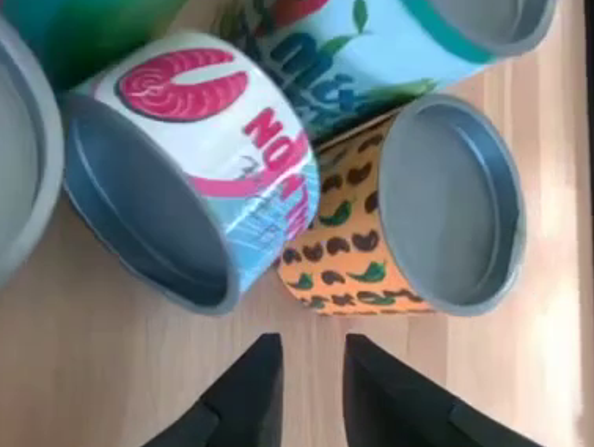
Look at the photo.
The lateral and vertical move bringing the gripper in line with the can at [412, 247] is 29 mm to the right and 11 mm up.
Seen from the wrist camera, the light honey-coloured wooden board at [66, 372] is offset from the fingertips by 67 mm to the left.
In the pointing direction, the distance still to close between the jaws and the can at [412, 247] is 41 mm.
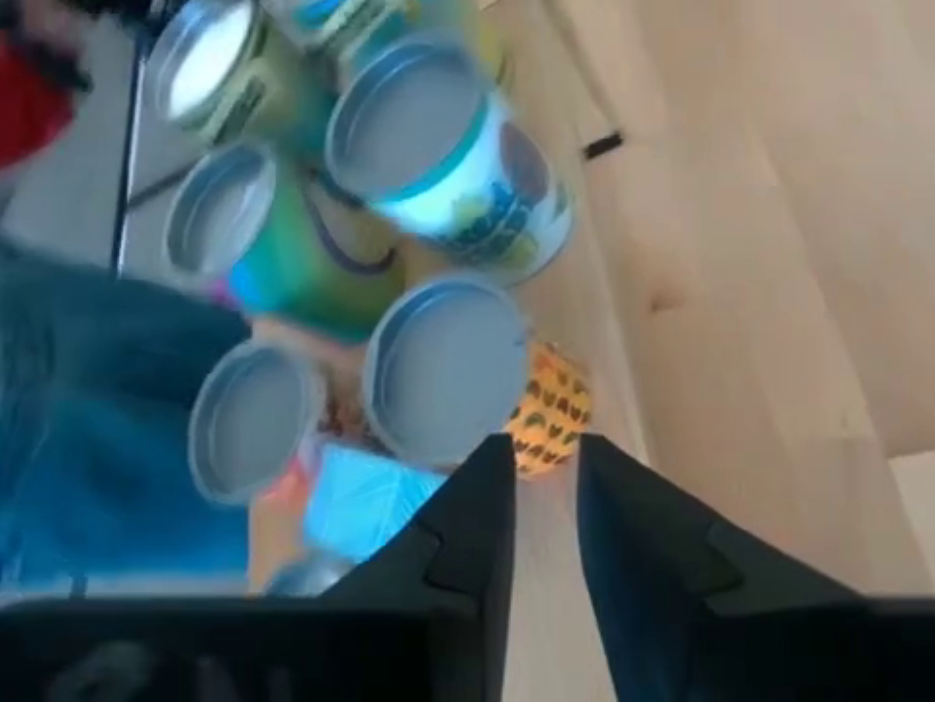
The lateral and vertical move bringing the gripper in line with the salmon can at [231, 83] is 119 mm to the left and 67 mm up.
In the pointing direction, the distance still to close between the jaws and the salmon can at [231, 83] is 183 mm.
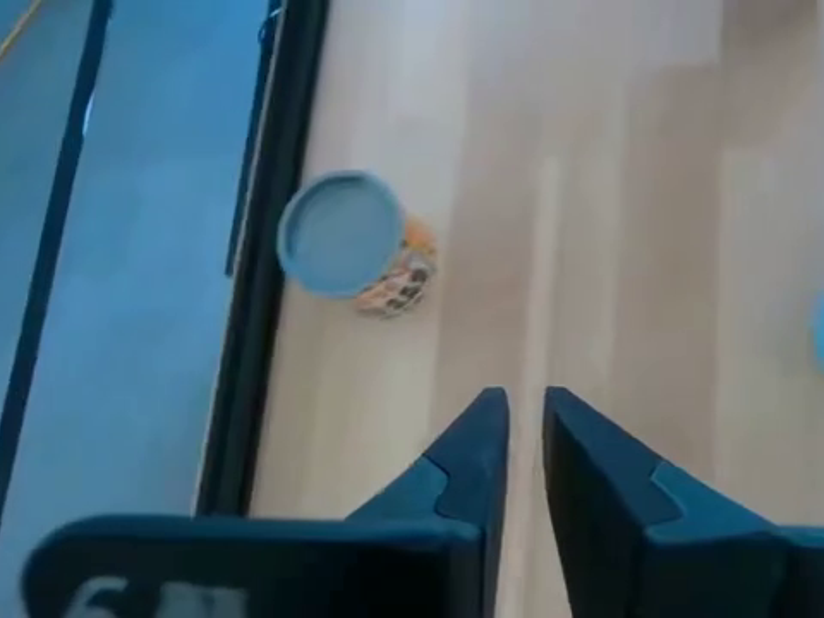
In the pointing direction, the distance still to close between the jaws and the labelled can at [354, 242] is 170 mm.
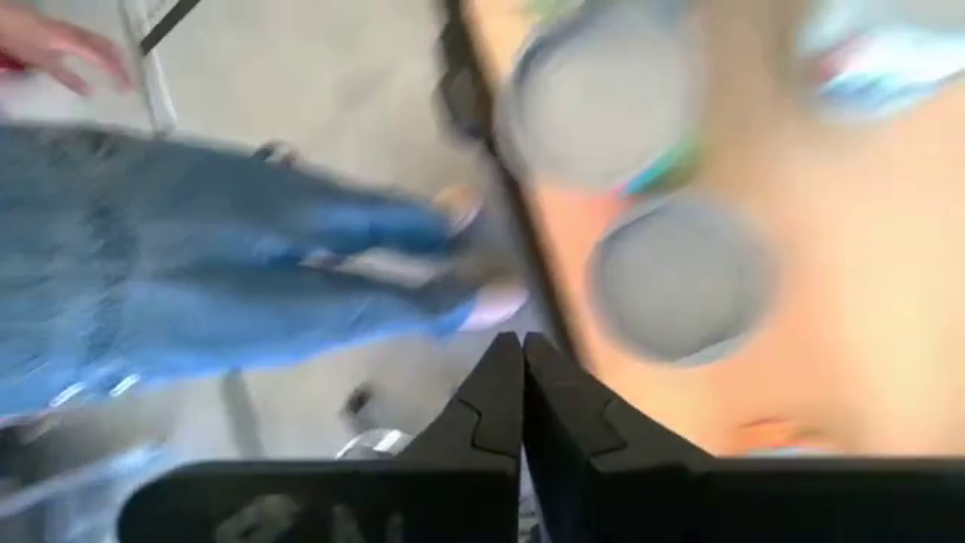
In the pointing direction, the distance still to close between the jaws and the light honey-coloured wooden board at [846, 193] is 100 mm.
